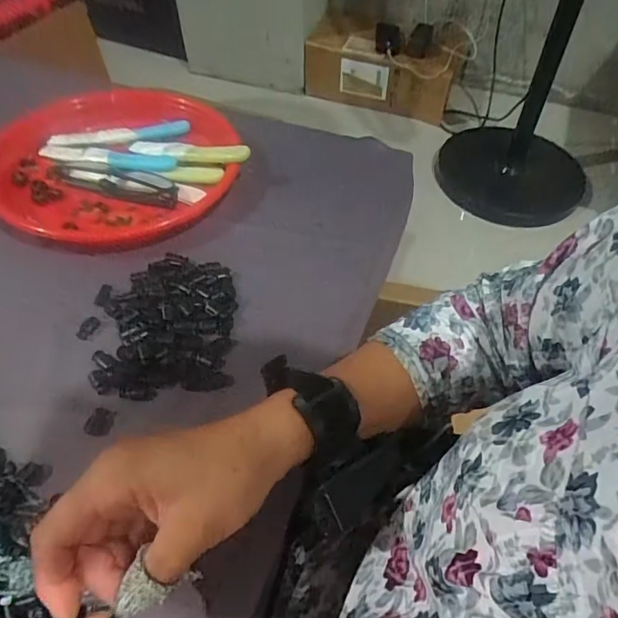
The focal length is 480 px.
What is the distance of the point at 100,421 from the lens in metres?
0.368

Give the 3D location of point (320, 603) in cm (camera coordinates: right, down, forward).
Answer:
(0.9, 23.2, 36.7)

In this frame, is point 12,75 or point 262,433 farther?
point 12,75

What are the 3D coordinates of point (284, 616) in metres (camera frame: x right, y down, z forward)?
(-0.020, 0.244, 0.370)

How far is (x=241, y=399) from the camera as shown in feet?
1.249

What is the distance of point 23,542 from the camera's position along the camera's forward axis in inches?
12.16

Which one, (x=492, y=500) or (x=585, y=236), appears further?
(x=585, y=236)

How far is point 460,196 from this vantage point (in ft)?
4.632

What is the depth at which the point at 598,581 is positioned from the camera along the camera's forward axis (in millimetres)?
166

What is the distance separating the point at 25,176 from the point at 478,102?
1992 millimetres

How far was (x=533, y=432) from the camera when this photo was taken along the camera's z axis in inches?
8.55

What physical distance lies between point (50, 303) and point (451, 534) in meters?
0.389

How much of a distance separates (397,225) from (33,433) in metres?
0.451

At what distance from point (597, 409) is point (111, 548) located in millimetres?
257

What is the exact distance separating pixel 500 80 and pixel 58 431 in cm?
208.2

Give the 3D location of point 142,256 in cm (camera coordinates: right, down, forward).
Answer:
(-16.0, -4.9, 47.7)

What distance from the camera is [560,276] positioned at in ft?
0.938

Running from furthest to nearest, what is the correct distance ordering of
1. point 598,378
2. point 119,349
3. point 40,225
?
point 40,225, point 119,349, point 598,378

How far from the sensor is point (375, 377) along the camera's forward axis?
0.304 metres

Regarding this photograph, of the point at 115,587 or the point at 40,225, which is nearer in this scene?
the point at 115,587

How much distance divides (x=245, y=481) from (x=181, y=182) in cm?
39.5

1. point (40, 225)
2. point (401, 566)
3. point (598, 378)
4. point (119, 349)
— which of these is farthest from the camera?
point (40, 225)

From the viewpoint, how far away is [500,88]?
6.419 feet
